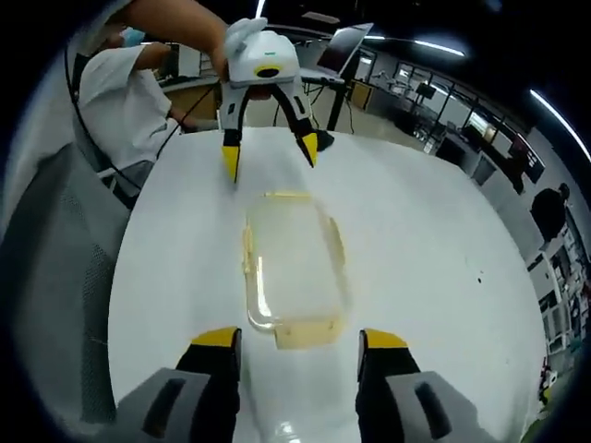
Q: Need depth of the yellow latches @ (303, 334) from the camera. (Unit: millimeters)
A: 171 millimeters.
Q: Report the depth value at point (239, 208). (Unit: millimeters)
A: 257 millimeters.
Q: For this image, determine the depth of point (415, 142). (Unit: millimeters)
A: 3161 millimeters.
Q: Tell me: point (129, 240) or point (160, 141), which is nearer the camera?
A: Point (129, 240).
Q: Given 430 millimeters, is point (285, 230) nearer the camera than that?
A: Yep.
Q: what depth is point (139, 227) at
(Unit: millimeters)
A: 207 millimeters.
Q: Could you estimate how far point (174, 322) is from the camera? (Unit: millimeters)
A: 152 millimeters.
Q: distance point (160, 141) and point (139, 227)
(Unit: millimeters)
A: 524 millimeters.
